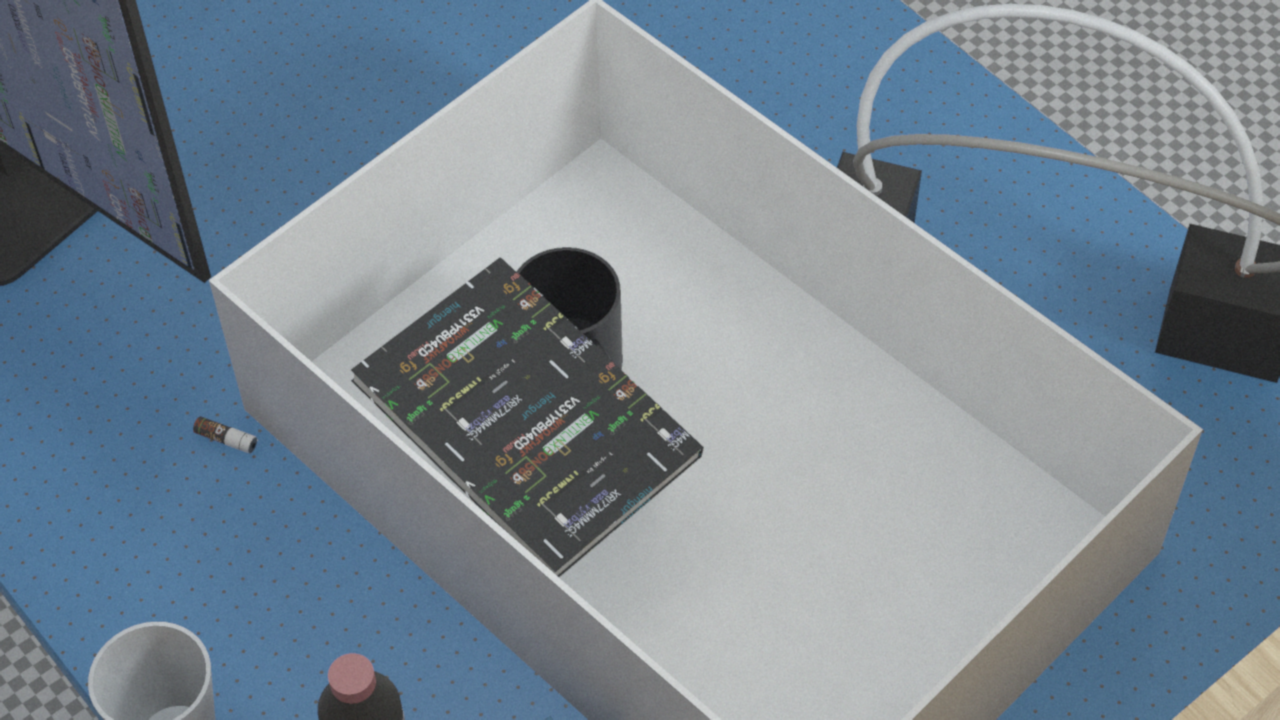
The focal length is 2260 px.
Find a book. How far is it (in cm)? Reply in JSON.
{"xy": [527, 416], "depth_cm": 165.4}
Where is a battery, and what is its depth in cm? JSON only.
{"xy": [225, 434], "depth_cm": 176.7}
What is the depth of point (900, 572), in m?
1.701
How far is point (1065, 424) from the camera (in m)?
1.689
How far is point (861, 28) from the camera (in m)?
2.028
